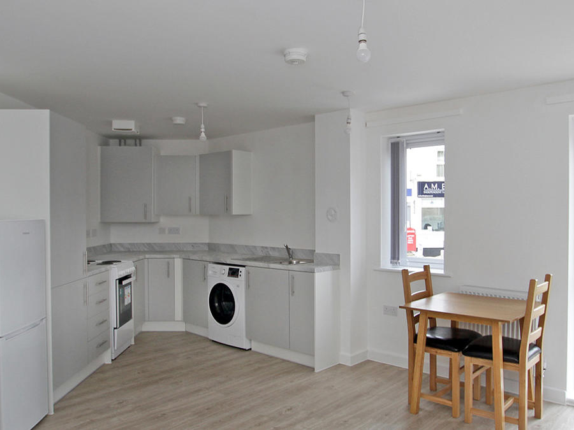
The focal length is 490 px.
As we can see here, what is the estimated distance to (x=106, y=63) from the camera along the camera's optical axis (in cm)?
312

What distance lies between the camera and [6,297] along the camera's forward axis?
115 inches

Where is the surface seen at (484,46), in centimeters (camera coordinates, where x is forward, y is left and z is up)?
(271, -112, 96)

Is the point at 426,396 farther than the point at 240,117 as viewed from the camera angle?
No

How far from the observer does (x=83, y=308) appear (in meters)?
4.17

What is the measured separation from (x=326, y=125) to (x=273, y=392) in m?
2.45

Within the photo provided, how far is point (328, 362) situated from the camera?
176 inches

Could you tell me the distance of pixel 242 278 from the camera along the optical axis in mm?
4994

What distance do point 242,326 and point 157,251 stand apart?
5.63 ft

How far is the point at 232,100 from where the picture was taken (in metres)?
4.11

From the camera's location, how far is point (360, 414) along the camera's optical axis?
133 inches

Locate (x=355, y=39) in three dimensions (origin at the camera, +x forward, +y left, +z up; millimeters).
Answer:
(2620, -373, 950)

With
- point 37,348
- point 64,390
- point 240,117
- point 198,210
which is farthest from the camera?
point 198,210

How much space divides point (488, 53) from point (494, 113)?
1028mm

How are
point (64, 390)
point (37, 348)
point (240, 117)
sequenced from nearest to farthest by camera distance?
point (37, 348) → point (64, 390) → point (240, 117)

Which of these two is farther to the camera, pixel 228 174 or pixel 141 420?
pixel 228 174

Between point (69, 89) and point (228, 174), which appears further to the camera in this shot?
point (228, 174)

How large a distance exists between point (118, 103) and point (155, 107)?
0.31 m

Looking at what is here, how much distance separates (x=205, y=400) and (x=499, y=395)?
207 cm

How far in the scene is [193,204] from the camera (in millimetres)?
6022

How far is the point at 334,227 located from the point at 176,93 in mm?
1861

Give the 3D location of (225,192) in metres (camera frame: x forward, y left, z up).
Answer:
(5.66, 0.70, 0.26)

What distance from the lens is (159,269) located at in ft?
19.0
